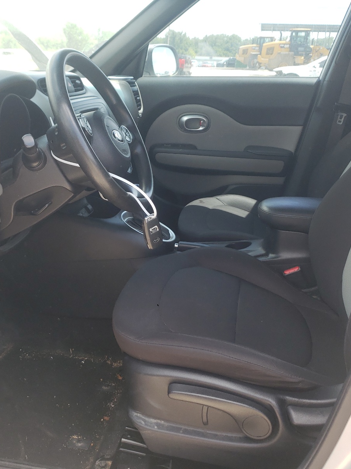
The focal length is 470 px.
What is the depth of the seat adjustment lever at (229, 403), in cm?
86.6
